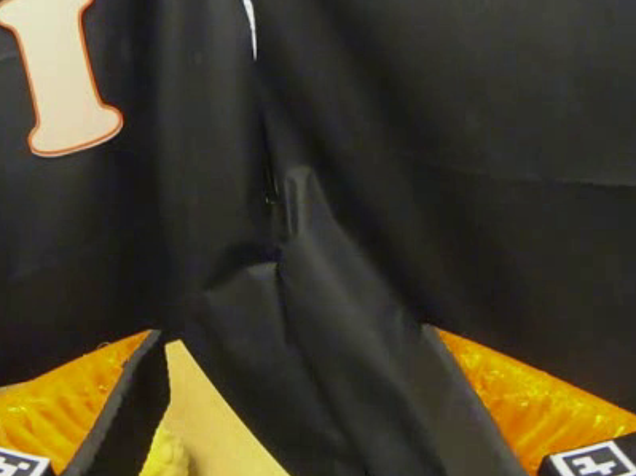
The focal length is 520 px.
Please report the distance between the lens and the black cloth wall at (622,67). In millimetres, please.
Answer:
391 millimetres.
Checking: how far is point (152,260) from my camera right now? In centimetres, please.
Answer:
88.6 centimetres.
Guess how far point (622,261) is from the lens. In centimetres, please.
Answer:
47.5 centimetres.
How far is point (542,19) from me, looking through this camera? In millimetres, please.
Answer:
421 millimetres.
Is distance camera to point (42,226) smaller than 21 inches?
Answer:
No.
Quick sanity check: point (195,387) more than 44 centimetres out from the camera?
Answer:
Yes.
